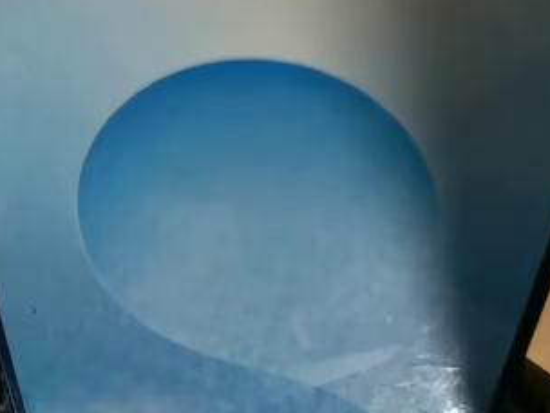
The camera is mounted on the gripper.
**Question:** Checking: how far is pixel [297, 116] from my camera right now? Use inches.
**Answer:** 2.5 inches.

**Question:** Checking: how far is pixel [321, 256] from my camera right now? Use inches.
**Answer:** 2.8 inches.

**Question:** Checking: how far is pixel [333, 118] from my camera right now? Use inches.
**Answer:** 2.5 inches.

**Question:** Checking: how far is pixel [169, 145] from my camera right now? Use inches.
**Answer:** 2.5 inches.

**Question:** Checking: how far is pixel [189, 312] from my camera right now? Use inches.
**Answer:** 3.0 inches.

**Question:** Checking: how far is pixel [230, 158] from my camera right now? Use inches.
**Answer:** 2.6 inches.

